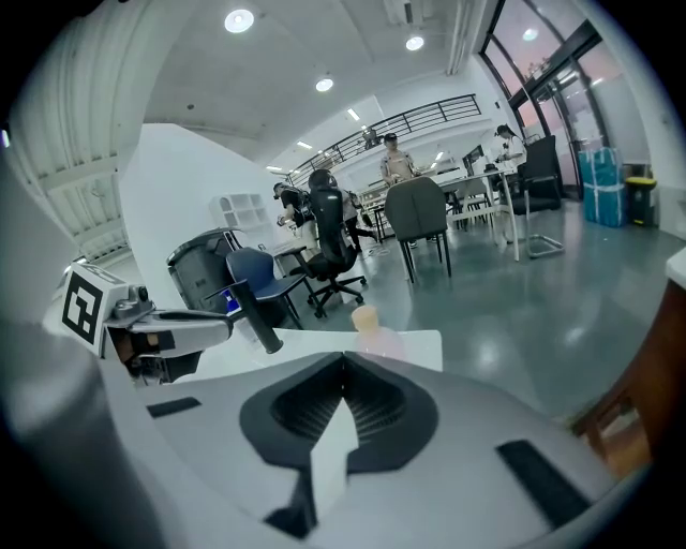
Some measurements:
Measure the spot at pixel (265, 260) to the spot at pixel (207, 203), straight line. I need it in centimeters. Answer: 171.9
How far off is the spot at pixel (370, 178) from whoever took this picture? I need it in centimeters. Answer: 529.9
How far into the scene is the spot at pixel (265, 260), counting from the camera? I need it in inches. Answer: 52.8
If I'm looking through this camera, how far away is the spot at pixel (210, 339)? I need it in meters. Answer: 0.127
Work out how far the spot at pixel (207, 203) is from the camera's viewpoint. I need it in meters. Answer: 1.889
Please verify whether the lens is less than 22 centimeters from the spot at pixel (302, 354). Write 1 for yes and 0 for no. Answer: 0
